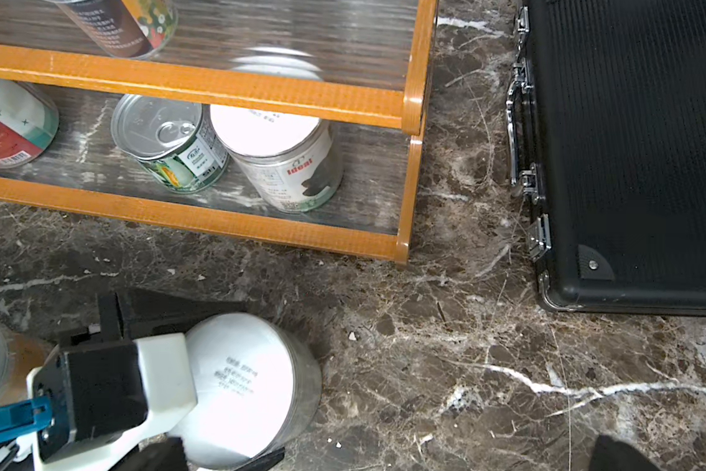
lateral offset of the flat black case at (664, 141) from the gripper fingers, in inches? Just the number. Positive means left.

-8.9

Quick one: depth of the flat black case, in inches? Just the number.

13.3

